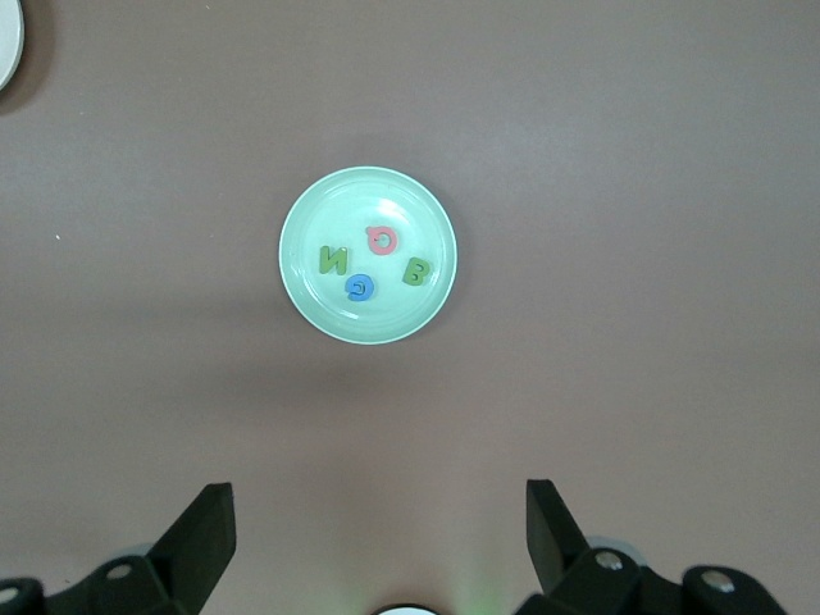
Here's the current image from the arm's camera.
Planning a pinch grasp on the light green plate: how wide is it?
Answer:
198 millimeters
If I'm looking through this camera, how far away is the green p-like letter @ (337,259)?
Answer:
572 millimeters
